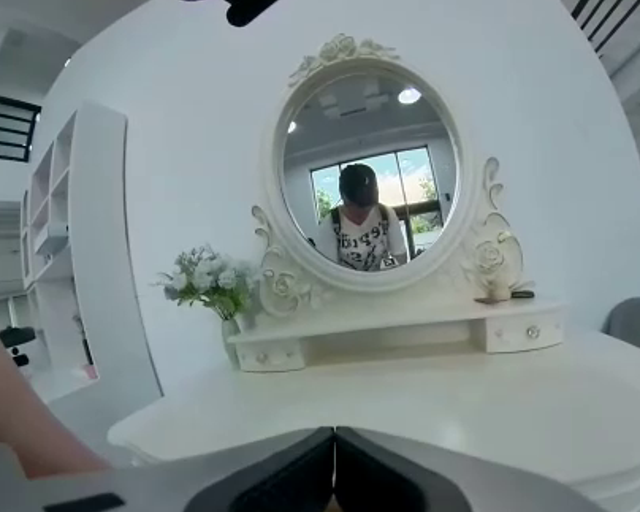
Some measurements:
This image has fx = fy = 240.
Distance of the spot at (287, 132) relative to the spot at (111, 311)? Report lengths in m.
About 0.879 m.

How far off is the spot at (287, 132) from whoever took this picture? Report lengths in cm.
About 65.2 cm.

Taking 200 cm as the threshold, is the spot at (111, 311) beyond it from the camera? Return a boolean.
False

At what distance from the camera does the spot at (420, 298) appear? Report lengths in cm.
About 51.4 cm.

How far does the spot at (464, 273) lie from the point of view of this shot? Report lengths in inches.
About 19.1 in.

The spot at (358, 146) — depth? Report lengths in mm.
About 616 mm.

